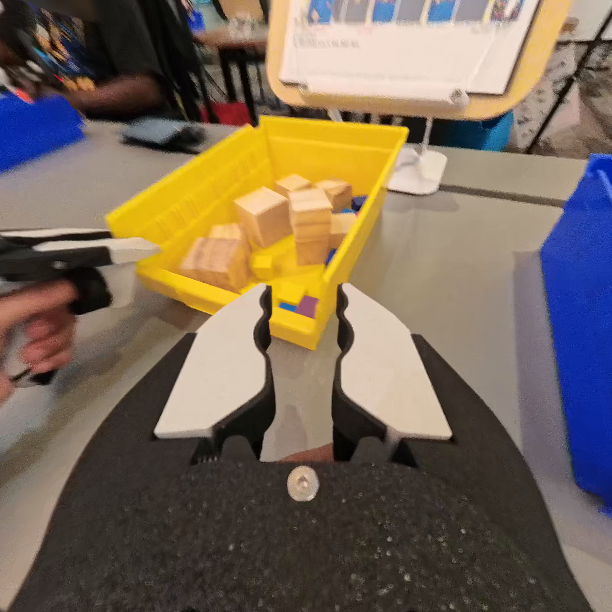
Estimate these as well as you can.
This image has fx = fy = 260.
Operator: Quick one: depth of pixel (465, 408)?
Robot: around 6.8 cm
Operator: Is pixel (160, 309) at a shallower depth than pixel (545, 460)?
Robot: no
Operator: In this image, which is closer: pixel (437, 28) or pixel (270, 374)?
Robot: pixel (270, 374)
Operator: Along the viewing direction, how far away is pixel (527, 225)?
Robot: around 34.8 cm
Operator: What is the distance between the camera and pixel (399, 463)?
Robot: around 6.5 cm
